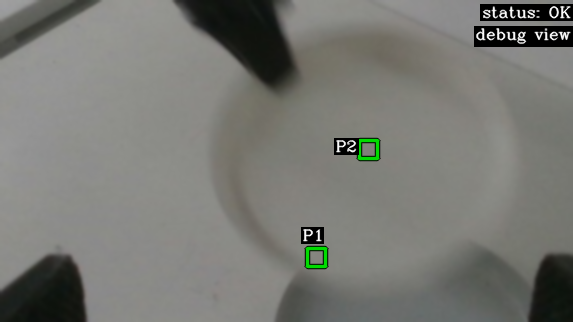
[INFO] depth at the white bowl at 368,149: 63 cm
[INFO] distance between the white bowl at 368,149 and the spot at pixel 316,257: 12 cm
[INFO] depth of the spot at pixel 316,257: 56 cm
